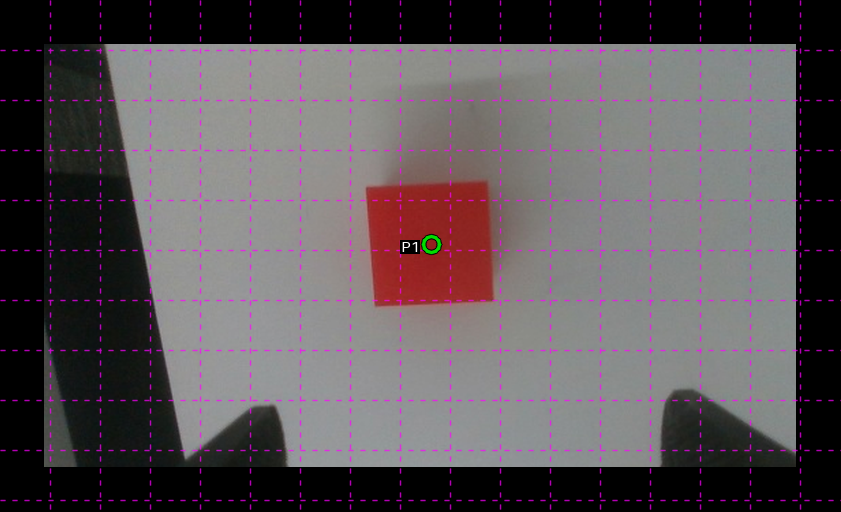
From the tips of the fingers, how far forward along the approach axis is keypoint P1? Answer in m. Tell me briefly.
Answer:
Estimated 0.135 m.
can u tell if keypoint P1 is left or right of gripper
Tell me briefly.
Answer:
Left, judging by the image.
